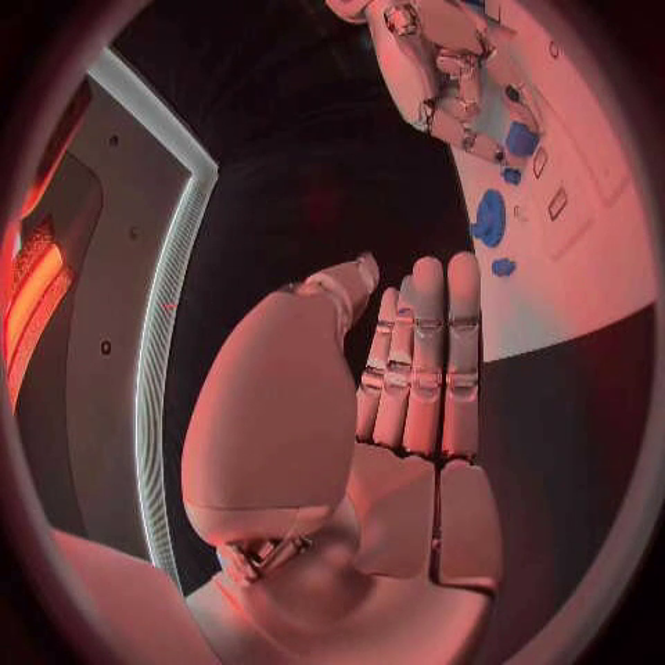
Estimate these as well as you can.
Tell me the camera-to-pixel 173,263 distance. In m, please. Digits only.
0.938

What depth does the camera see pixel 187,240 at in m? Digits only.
1.005

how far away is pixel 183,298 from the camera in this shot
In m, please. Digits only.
0.955

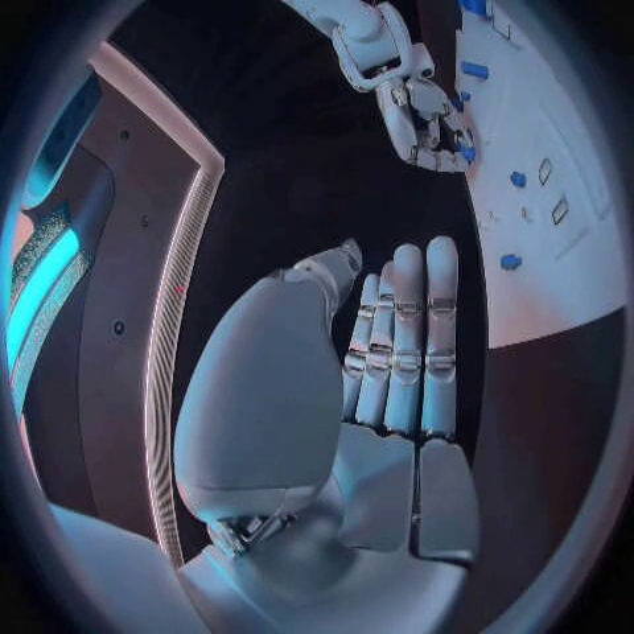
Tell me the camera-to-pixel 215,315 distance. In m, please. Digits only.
0.866

